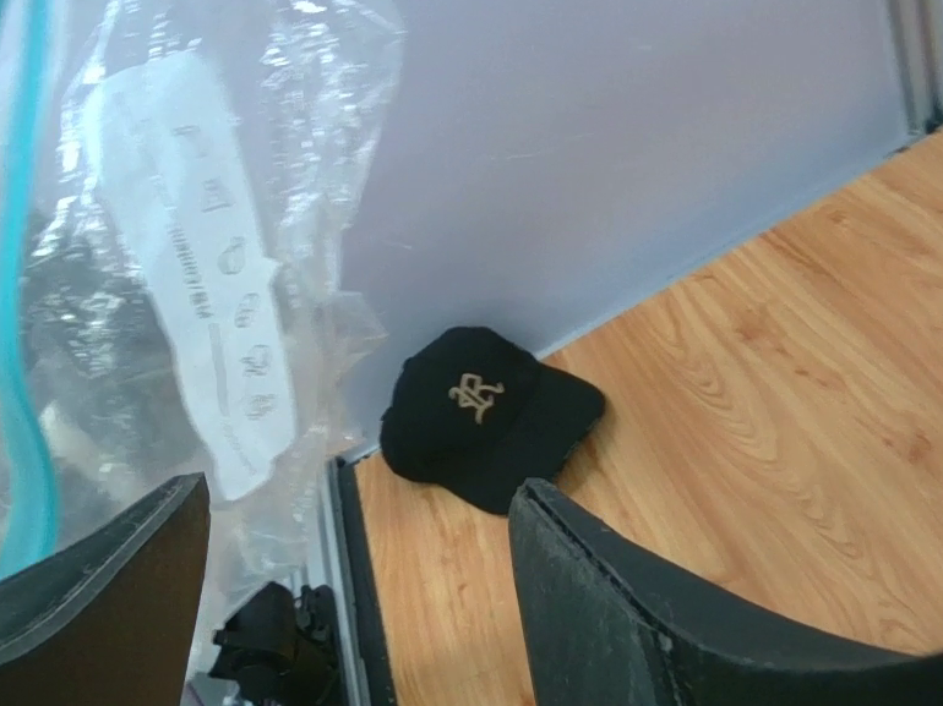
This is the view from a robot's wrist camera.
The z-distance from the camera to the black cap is 771 millimeters.
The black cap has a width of 188 millimeters.
